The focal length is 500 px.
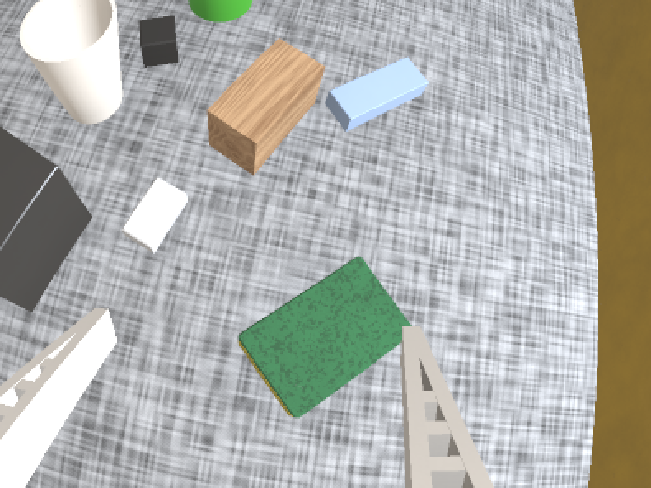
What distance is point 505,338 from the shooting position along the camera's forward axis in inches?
14.45

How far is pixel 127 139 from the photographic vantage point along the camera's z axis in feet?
1.196

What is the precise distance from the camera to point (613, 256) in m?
0.652

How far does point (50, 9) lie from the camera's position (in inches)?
11.54

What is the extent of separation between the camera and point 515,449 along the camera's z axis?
34.0cm

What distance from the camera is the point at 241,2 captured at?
39.6cm

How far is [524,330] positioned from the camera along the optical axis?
372 mm

